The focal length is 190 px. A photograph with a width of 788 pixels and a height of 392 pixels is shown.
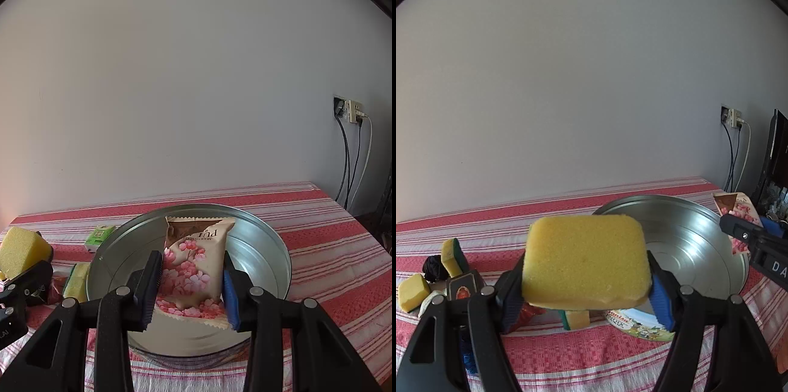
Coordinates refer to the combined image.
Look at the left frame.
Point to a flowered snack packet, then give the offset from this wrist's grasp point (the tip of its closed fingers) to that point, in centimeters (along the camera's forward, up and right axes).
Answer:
(195, 265), offset (-2.8, 0.6, 0.4)

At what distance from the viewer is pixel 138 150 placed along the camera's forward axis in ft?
1.471

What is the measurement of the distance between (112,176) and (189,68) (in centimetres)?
33.8

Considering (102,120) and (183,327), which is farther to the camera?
(102,120)

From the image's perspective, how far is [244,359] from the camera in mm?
140

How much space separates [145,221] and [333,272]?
328mm

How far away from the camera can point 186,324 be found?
0.184m

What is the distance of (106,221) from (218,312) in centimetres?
40.1

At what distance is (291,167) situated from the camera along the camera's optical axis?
1.648 feet

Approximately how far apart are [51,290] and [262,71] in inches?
25.13

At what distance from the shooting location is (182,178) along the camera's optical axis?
491mm

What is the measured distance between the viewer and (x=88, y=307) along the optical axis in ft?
0.202

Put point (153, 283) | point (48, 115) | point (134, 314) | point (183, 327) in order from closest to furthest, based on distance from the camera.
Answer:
1. point (134, 314)
2. point (153, 283)
3. point (183, 327)
4. point (48, 115)

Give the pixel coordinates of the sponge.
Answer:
(20, 250)

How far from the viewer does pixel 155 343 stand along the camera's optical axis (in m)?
0.159

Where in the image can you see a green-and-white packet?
[100,237]

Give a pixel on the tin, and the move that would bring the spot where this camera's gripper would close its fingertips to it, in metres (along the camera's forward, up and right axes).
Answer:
(261, 241), offset (0.147, -0.026, 0.107)

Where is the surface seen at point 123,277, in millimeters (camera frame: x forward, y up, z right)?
(251, -125, -110)

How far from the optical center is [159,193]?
50.4 centimetres

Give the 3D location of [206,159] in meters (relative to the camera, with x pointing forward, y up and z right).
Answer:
(0.473, 0.094, 0.026)

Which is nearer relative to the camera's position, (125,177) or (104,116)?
(104,116)
